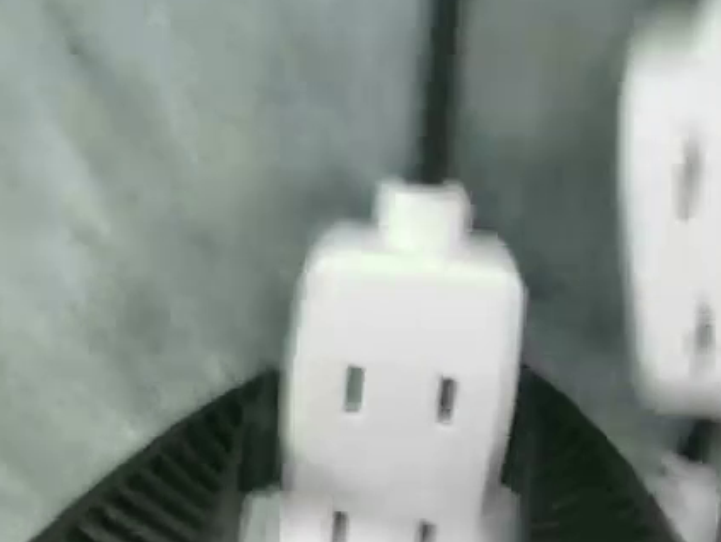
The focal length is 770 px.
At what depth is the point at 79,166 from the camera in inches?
4.50

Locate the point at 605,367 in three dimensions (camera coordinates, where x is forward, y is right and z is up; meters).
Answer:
(0.123, 0.039, -0.015)

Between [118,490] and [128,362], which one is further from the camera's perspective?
[128,362]

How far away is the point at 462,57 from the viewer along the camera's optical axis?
0.111m

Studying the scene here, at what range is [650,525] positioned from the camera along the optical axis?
0.306 ft

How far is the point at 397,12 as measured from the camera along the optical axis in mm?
110

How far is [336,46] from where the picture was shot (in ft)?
0.363

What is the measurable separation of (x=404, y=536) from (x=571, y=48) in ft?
0.242

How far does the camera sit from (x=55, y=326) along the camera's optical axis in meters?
0.120

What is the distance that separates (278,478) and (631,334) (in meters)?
0.059

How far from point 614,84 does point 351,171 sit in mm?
40

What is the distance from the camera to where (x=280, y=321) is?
0.396 ft

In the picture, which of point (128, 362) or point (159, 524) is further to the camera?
point (128, 362)

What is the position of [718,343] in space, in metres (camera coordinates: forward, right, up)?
(0.098, 0.045, -0.009)

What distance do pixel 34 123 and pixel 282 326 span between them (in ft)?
0.156

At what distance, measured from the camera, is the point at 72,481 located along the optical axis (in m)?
0.128

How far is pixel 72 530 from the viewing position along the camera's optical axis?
0.296 feet

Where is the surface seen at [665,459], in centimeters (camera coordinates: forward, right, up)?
(12.7, 5.0, -3.1)

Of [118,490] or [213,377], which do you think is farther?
[213,377]

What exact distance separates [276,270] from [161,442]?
0.031m

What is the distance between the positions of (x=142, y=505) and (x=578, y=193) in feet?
0.248
